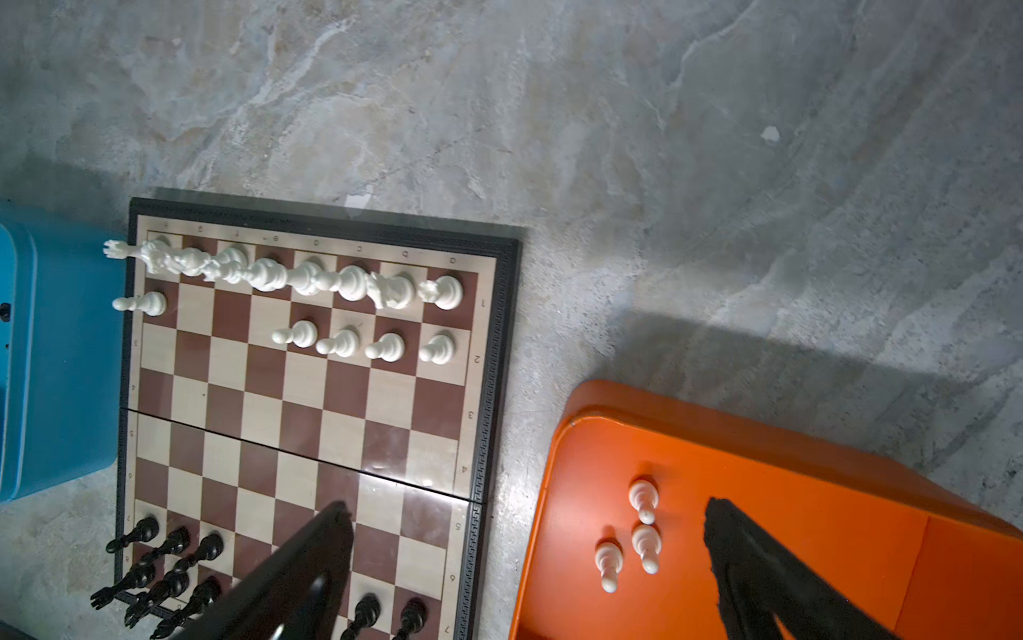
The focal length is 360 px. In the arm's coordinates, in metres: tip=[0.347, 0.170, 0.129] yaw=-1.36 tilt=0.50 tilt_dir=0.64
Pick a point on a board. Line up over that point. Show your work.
Board: at (264, 430)
Going straight down, the gripper lands at: (553, 435)
Error right in the picture ≈ -0.201 m
Error up in the picture ≈ -0.023 m
Picture right, in the arm's axes = (cos(yaw), sin(yaw)) = (cos(-1.36), sin(-1.36)) = (0.209, -0.978)
Picture up, in the arm's axes = (-sin(yaw), cos(yaw)) = (0.978, 0.209)
Move = error right * picture right + error up * picture up = -0.201 * (0.209, -0.978) + (-0.023) * (0.978, 0.209) = (-0.065, 0.192) m
New position = tip + move = (0.347, 0.170) + (-0.065, 0.192) = (0.282, 0.362) m
Distance to move = sqrt((-0.065)^2 + 0.192^2) = 0.203 m
Lined up before moving (within 0.02 m)? 0.203 >= 0.02, so no
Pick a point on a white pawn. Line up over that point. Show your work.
White pawn: at (300, 336)
Going straight down, the gripper lands at: (553, 435)
Error right in the picture ≈ -0.162 m
Error up in the picture ≈ 0.037 m
Picture right, in the arm's axes = (cos(yaw), sin(yaw)) = (cos(-1.36), sin(-1.36)) = (0.209, -0.978)
Picture up, in the arm's axes = (-sin(yaw), cos(yaw)) = (0.978, 0.209)
Move = error right * picture right + error up * picture up = -0.162 * (0.209, -0.978) + 0.037 * (0.978, 0.209) = (0.002, 0.166) m
New position = tip + move = (0.347, 0.170) + (0.002, 0.166) = (0.349, 0.336) m
Distance to move = sqrt(0.002^2 + 0.166^2) = 0.166 m
Lined up before moving (within 0.02 m)? 0.166 >= 0.02, so no
